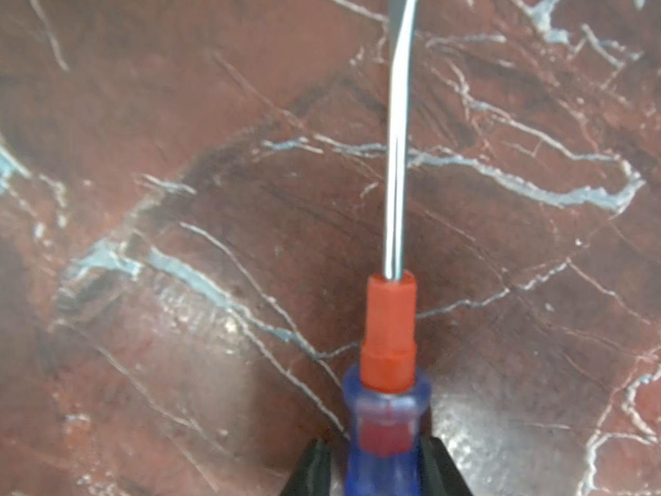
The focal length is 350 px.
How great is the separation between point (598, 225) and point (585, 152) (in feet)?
0.059

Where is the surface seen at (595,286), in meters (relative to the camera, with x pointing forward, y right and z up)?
(0.084, 0.070, -0.010)

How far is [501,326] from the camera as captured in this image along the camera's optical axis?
8.8 centimetres

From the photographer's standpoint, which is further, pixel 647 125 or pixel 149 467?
pixel 149 467

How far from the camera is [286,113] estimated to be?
0.272 ft

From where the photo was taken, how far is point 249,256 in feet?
0.293

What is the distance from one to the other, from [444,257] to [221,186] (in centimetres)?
5.6

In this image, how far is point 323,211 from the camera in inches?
3.39

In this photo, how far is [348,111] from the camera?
82 millimetres

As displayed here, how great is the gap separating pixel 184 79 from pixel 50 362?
0.246 feet

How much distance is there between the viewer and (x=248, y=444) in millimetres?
99

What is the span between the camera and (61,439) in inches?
4.01

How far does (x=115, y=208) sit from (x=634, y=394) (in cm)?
14.4

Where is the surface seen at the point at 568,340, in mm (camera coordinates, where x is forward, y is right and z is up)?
(87, 65, -23)

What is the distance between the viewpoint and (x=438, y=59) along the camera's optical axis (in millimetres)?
78

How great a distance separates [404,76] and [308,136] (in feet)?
0.084

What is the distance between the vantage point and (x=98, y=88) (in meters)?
0.085

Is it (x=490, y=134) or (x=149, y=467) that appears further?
(x=149, y=467)

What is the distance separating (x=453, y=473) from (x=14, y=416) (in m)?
0.113

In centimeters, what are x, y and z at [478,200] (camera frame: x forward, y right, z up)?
(8.3, 3.7, 1.1)
